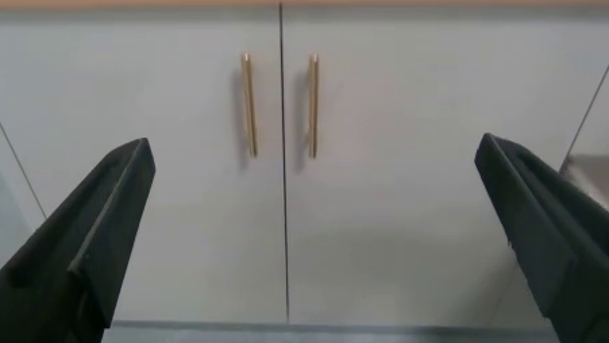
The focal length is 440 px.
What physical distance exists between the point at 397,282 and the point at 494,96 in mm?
397

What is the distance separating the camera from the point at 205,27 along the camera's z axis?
499 millimetres

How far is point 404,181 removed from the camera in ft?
2.16

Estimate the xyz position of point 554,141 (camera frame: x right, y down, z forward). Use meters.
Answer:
(0.335, -0.041, 0.611)

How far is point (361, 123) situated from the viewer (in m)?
0.59

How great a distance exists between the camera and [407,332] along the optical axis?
3.313ft

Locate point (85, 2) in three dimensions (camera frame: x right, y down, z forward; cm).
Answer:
(-23.9, -18.5, 47.2)

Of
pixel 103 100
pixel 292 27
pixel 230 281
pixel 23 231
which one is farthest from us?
pixel 230 281

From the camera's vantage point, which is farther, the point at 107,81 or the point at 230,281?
the point at 230,281

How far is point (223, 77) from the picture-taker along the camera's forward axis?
1.777 feet

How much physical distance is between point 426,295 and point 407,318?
0.263ft

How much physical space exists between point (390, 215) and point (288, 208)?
0.529 feet

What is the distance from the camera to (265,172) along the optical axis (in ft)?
2.11

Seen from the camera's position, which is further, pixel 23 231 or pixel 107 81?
pixel 23 231

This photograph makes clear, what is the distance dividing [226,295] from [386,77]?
52.1 centimetres

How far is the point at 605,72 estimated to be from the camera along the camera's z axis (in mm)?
547

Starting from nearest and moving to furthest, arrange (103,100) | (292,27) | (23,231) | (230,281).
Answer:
(292,27) → (103,100) → (23,231) → (230,281)

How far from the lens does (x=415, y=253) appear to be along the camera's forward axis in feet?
2.51

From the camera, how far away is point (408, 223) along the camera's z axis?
0.72m

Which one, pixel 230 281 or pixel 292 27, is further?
pixel 230 281

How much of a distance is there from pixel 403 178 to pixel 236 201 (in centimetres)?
25.1

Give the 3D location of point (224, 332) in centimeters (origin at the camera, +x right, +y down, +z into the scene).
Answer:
(-18.0, 36.2, 99.1)

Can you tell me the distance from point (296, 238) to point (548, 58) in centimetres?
43.8
